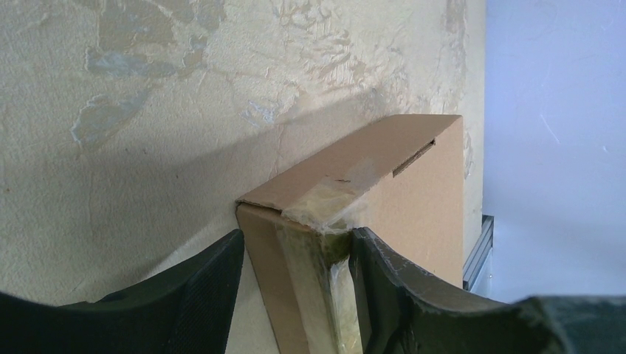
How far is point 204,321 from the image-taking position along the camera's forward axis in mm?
89

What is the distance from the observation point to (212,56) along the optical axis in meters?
0.151

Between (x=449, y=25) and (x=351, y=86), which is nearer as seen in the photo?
(x=351, y=86)

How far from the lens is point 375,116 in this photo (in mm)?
272

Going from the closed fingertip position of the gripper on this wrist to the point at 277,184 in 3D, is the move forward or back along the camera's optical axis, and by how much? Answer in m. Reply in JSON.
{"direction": "forward", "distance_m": 0.029}

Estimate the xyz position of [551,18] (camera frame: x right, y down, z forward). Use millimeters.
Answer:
(366, -253, 490)

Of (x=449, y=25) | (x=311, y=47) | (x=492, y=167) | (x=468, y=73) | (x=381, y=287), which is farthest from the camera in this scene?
(x=492, y=167)

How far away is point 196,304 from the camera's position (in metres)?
0.084

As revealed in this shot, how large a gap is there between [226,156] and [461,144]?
18.4 cm

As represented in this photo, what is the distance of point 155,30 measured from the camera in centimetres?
13.0

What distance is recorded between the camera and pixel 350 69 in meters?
0.237

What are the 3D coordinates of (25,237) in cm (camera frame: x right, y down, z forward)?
(-9.8, 2.0, 10.5)

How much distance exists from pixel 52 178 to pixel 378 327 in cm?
12.1

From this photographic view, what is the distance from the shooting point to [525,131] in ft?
1.877

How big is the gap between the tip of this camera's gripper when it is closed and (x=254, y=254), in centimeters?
3.8

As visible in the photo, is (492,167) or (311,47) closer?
(311,47)

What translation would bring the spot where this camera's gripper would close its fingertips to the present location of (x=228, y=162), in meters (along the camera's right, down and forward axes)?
(-0.038, -0.033, 0.015)

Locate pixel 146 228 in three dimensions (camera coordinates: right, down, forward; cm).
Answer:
(-7.4, 2.1, 13.6)

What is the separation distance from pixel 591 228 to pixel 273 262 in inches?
25.86

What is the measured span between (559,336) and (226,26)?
16.8cm

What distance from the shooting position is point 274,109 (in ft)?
0.604

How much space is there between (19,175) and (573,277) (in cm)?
80.9

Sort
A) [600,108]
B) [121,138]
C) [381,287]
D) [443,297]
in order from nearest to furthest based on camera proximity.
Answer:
[443,297] → [381,287] → [121,138] → [600,108]

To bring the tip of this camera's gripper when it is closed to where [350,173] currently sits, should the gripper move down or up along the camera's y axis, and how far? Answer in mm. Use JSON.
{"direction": "up", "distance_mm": 28}

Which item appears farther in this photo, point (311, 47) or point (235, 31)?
point (311, 47)

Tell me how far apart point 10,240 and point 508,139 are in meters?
0.681

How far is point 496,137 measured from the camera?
0.605 m
